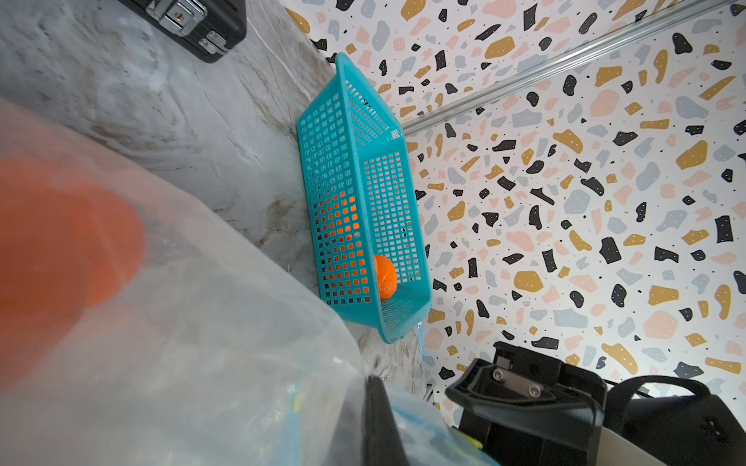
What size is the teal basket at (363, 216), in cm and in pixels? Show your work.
True size ≈ 32.4 cm
Opposite edges: (339, 54), (382, 338)
Apparent size = √((382 − 339)² + (338 − 54)²) = 287 px
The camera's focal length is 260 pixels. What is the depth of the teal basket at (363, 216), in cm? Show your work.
Distance from the camera = focal length × true size ÷ apparent size = 260 × 32.4 ÷ 287 = 29.4 cm
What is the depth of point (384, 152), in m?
0.559
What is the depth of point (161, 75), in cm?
22.7
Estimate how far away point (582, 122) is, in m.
0.636
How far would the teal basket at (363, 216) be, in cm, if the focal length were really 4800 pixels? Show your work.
Distance from the camera = focal length × true size ÷ apparent size = 4800 × 32.4 ÷ 287 = 541.9 cm
